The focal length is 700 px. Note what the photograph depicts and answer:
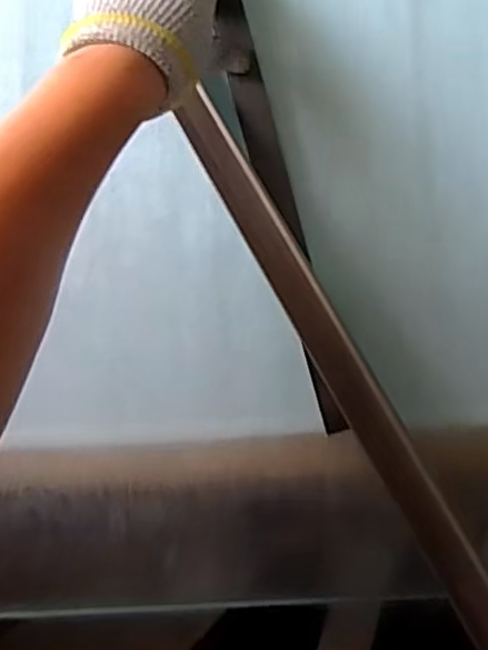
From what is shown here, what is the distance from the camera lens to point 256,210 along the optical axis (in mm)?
455

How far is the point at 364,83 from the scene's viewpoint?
0.451 m

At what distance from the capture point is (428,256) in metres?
0.457

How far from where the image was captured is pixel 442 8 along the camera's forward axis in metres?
0.443

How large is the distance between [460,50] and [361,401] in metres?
0.242

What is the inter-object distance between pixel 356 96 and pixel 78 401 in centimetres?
26.4

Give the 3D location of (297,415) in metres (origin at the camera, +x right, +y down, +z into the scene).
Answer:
(0.036, 0.053, 0.468)

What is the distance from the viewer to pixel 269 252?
45.3 cm

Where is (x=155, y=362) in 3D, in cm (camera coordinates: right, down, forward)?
(-5.4, 2.0, 48.0)

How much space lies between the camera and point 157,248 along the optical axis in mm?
478

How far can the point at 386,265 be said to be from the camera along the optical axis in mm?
458

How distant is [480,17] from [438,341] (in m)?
0.224

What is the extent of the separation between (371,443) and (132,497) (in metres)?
0.152

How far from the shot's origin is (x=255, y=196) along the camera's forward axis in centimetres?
45.5

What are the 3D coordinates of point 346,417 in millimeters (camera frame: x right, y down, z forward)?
(64, 52, 442)

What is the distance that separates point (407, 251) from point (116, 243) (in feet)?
0.629

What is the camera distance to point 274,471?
0.472 metres
